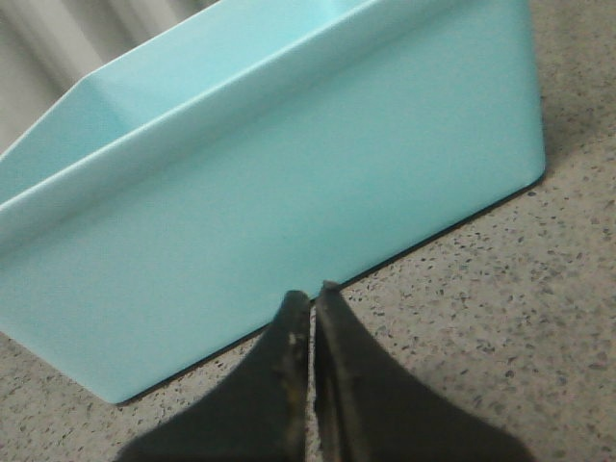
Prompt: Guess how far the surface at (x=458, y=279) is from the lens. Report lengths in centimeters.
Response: 18.6 cm or so.

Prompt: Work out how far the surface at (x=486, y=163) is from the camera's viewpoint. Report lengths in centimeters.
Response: The depth is 19.1 cm.

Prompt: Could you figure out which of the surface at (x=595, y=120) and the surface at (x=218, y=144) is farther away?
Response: The surface at (x=595, y=120) lies farther out.

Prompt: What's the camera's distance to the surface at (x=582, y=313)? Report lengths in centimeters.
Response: 15.3 cm, roughly.

